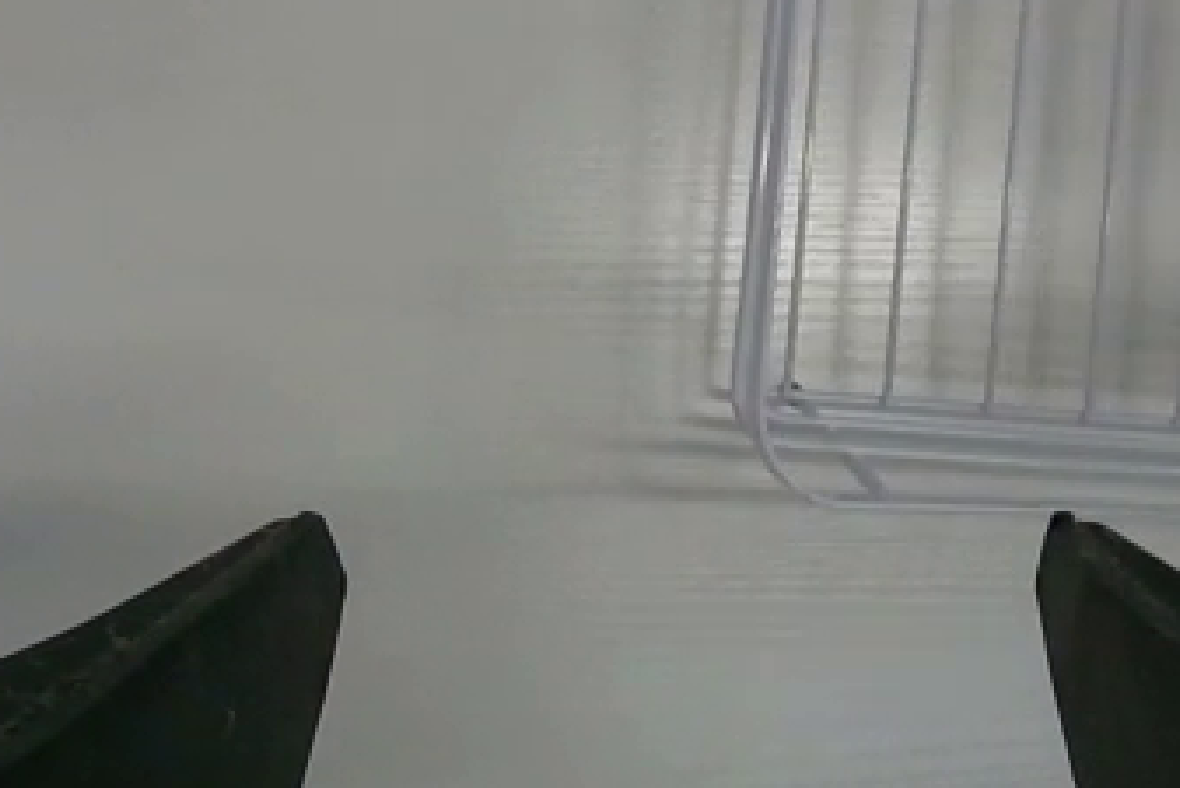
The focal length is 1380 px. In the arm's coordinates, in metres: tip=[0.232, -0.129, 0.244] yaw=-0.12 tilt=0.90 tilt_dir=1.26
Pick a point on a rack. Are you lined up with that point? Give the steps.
Rack: at (1153, 236)
Where the gripper would land if lowered straight down: (520, 449)
Error right in the image ≈ 0.193 m
Error up in the image ≈ 0.063 m
Image right, in the arm's axes = (cos(yaw), sin(yaw)) = (cos(-0.12), sin(-0.12)) = (0.993, -0.120)
Image up, in the arm's axes = (-sin(yaw), cos(yaw)) = (0.120, 0.993)
Move = error right × image right + error up × image up = 0.193 × (0.993, -0.120) + 0.063 × (0.120, 0.993) = (0.199, 0.039) m
Goal = tip + move = (0.232, -0.129) + (0.199, 0.039) = (0.431, -0.090) m
Distance to move = √(0.199² + 0.039²) = 0.203 m
Lined up (within 0.02 m)? 0.203 ≥ 0.02, so no
